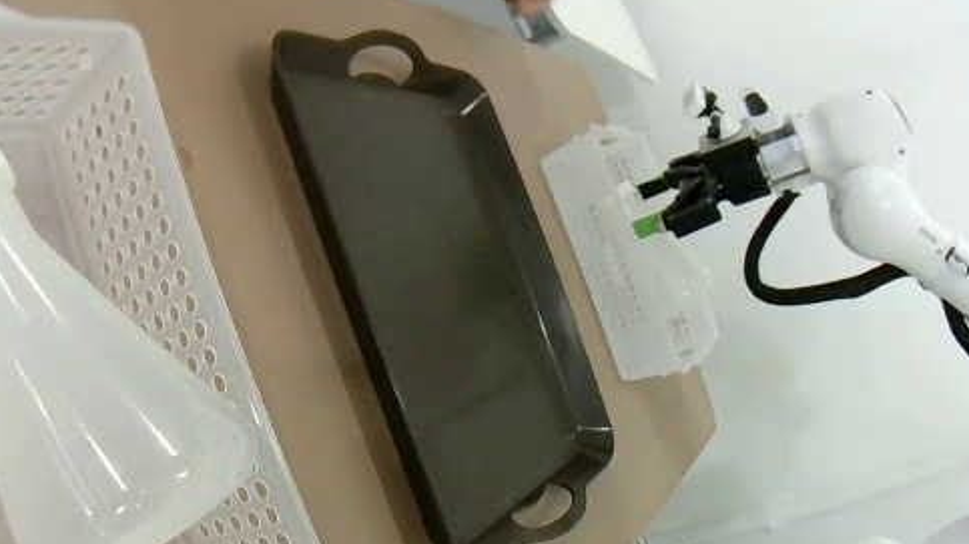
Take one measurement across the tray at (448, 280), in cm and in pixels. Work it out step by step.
Real size ≈ 40.3 cm
Opposite edges: (361, 34), (541, 541)
Size in pixels = sqrt((541 - 361)^2 + (541 - 34)^2) = 538 px
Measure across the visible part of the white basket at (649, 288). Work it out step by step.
Real size ≈ 28.6 cm
Opposite edges: (590, 129), (680, 369)
Size in pixels = sqrt((680 - 590)^2 + (369 - 129)^2) = 256 px
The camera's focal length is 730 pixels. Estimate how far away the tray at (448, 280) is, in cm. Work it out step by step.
Distance = focal length * real size / size in pixels = 730 * 40.3 / 538 = 54.7 cm
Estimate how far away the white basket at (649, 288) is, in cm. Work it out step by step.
Distance = focal length * real size / size in pixels = 730 * 28.6 / 256 = 81.6 cm
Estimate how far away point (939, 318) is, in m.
1.356
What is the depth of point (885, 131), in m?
0.645
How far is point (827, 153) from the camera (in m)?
0.682
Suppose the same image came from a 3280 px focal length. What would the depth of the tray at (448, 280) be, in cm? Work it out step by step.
Distance = focal length * real size / size in pixels = 3280 * 40.3 / 538 = 245.7 cm
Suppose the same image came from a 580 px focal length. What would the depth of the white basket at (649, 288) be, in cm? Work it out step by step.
Distance = focal length * real size / size in pixels = 580 * 28.6 / 256 = 64.8 cm
